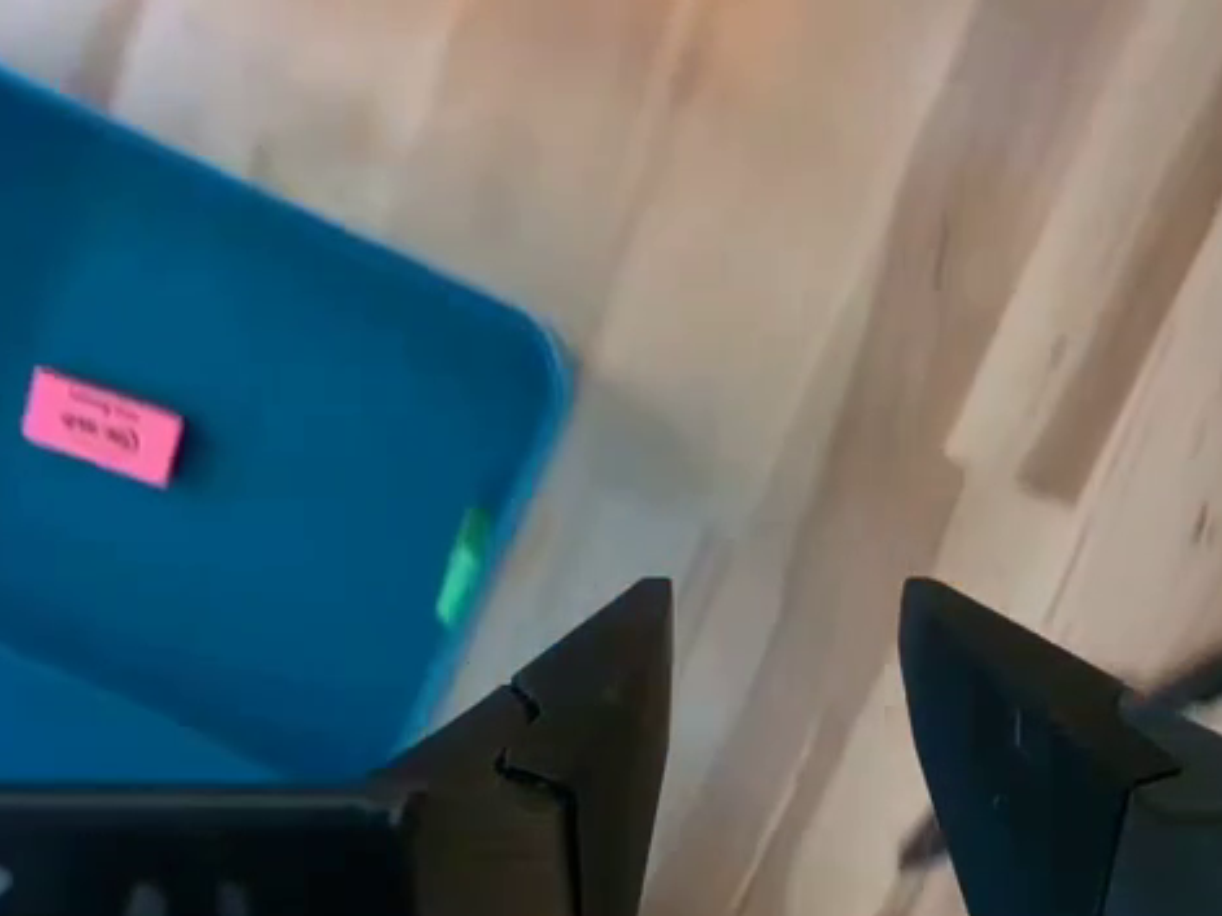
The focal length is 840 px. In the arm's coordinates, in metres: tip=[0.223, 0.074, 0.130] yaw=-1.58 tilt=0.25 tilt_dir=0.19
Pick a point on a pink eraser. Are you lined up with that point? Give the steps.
Pink eraser: pixel (86, 424)
Spot straight below the gripper: (784, 486)
Error right in the picture ≈ -0.209 m
Error up in the picture ≈ 0.020 m
Picture right, in the arm's axes = (cos(yaw), sin(yaw)) = (cos(-1.58), sin(-1.58)) = (-0.009, -1.000)
Picture up, in the arm's axes = (-sin(yaw), cos(yaw)) = (1.000, -0.009)
Move = error right * picture right + error up * picture up = -0.209 * (-0.009, -1.000) + 0.020 * (1.000, -0.009) = (0.022, 0.209) m
Target = tip + move = (0.223, 0.074) + (0.022, 0.209) = (0.245, 0.283) m
Length of the move = sqrt(0.022^2 + 0.209^2) = 0.210 m
Lined up (within 0.02 m)? 0.210 >= 0.02, so no
